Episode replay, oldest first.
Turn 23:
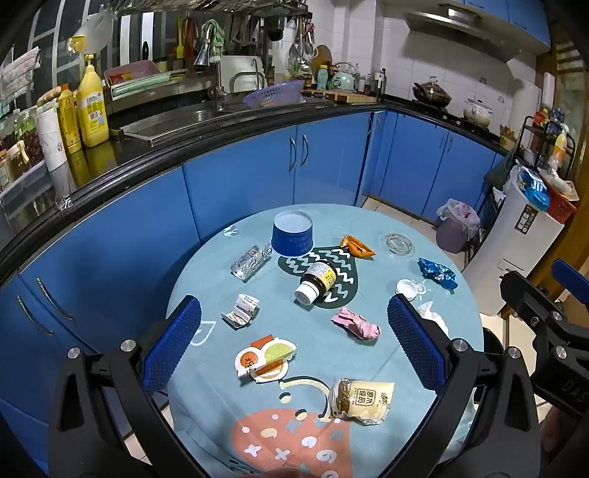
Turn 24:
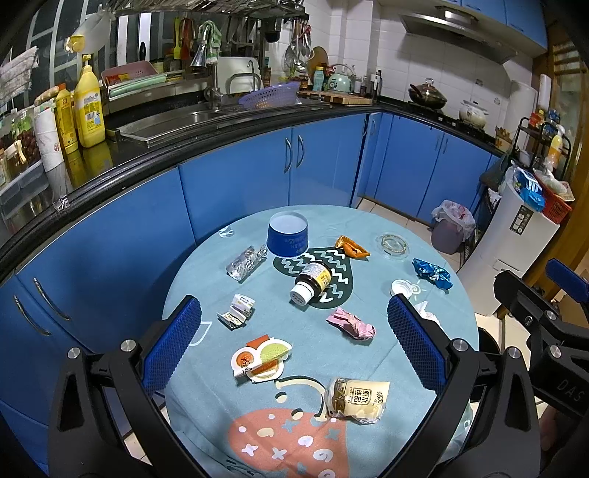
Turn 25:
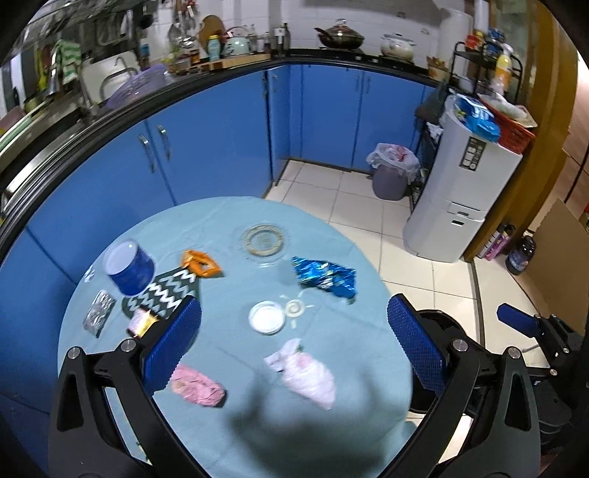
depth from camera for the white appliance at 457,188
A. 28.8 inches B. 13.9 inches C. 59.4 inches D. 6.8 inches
A
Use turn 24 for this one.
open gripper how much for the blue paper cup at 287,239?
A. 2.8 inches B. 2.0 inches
A
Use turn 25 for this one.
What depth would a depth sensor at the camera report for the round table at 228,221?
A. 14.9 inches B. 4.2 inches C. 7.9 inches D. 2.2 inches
A
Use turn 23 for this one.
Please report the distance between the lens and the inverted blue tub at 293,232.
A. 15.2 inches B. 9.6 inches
A
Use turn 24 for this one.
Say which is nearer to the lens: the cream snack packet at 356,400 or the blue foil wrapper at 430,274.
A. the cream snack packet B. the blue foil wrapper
A
